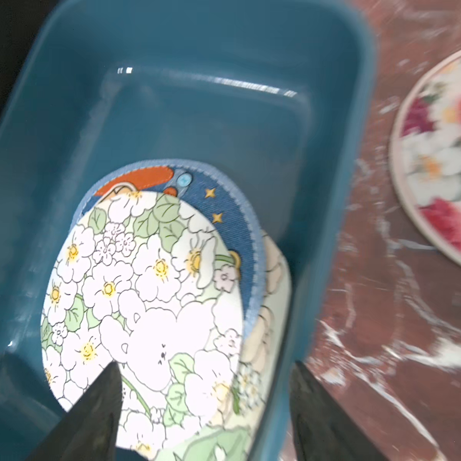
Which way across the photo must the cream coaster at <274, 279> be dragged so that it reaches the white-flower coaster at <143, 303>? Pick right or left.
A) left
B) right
A
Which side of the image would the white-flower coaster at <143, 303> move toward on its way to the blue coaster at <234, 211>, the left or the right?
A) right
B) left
A
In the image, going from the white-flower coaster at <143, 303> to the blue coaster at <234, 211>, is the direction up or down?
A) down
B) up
B
